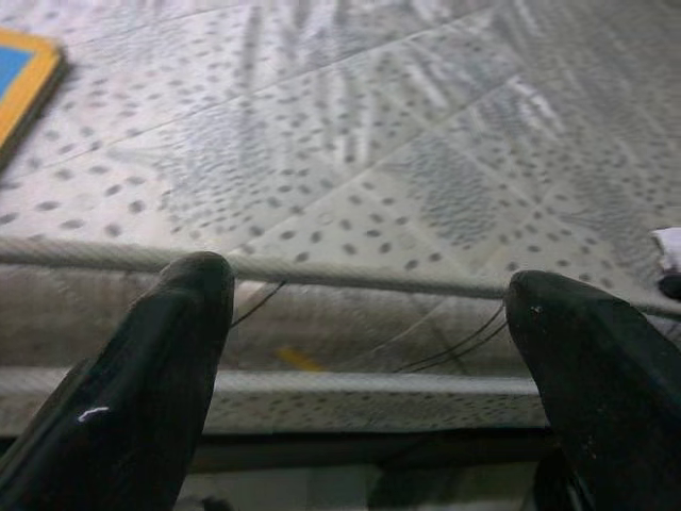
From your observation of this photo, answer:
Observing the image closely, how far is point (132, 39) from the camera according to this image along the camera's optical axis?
0.301 metres

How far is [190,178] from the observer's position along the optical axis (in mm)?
242

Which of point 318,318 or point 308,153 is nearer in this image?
point 318,318

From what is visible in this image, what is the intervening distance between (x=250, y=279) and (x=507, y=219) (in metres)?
0.181

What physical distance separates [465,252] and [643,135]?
307mm

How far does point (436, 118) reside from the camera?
0.346 meters

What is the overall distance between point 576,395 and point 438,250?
0.191 meters

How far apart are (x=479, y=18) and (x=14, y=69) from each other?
454 mm

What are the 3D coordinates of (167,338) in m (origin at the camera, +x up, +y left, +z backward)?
(-0.012, 0.027, -0.066)

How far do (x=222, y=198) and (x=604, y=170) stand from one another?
12.73 inches

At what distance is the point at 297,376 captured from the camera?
0.247 meters

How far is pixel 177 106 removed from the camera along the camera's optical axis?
0.274 meters

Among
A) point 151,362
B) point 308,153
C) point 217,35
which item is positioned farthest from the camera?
point 217,35

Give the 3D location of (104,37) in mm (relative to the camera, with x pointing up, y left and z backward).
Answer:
(150, 165, -294)

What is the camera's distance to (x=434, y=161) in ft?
1.024

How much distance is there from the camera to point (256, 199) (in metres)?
0.246

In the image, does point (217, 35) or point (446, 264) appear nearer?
point (446, 264)

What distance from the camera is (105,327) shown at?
207mm

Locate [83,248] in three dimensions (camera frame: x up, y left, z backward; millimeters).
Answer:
(4, 122, -200)

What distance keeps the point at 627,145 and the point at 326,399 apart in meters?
0.368

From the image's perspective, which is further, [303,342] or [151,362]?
[303,342]

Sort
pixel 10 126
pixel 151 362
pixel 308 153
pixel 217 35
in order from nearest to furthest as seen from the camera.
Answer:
pixel 151 362
pixel 10 126
pixel 308 153
pixel 217 35

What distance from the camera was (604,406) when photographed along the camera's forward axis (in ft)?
0.222
